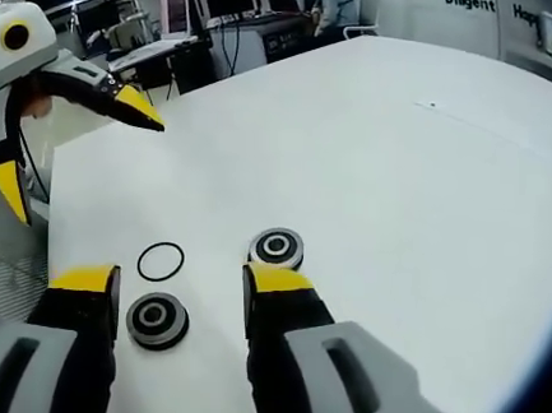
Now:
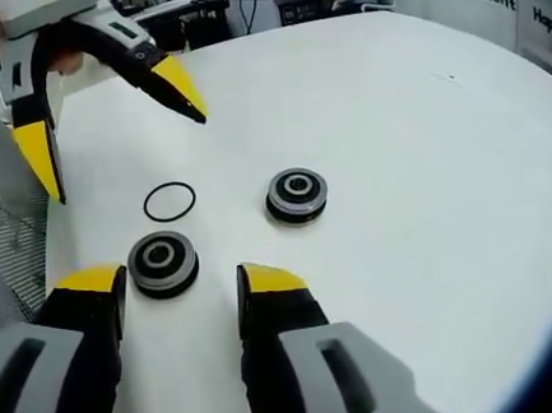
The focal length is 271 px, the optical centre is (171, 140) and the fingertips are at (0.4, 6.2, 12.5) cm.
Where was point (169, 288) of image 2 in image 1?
[163, 343]
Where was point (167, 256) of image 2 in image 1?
[160, 316]
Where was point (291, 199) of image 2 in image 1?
[270, 259]
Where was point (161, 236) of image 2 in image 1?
[154, 297]
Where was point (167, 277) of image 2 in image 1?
[161, 334]
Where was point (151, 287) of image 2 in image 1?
[146, 342]
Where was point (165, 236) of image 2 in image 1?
[157, 297]
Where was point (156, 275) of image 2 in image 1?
[150, 333]
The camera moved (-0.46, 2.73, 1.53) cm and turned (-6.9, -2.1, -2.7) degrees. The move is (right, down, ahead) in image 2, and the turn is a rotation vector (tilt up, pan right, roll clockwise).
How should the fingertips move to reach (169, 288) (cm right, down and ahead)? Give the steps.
Match in image 1: (163, 343)
Lens distortion: too large to triangulate
Depth by eye: about 13.6 cm
Right of the camera: about -0.1 cm
Down from the camera: about 8.4 cm
Offset = (right, down, depth) - fingertips = (-0.1, 8.4, 13.6) - (0.4, 6.2, 12.5) = (-0.5, 2.2, 1.1) cm
Between the fingers? no
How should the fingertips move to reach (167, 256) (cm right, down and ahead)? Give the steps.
Match in image 1: (160, 316)
Lens distortion: too large to triangulate
Depth by eye: about 14.9 cm
Right of the camera: about -0.2 cm
Down from the camera: about 6.9 cm
Offset = (right, down, depth) - fingertips = (-0.2, 6.9, 14.9) - (0.4, 6.2, 12.5) = (-0.6, 0.7, 2.4) cm
Between the fingers? no
